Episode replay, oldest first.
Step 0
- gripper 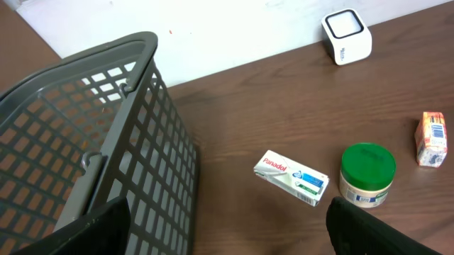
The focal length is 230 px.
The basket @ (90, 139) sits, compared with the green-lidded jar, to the left in the photo.
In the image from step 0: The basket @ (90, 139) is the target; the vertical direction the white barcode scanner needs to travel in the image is down.
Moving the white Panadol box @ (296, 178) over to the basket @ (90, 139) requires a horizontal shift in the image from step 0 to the left.
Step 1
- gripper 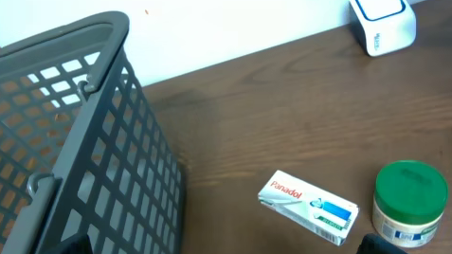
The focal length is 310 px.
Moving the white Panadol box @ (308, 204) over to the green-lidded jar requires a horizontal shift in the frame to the right.
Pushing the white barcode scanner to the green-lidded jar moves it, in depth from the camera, closer
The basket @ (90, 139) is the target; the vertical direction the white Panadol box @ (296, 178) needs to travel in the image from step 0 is up.
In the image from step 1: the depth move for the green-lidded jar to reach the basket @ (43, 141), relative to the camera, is farther
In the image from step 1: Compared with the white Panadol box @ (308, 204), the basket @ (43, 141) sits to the left in the photo.
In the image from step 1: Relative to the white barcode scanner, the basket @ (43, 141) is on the left in the image.
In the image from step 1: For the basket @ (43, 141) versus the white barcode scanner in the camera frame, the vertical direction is down.
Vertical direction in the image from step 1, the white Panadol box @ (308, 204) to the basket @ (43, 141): up.
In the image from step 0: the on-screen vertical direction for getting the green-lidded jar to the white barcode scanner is up
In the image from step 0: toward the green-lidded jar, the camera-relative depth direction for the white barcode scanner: closer
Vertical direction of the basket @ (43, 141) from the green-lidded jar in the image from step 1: up
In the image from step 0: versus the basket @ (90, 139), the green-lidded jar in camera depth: closer
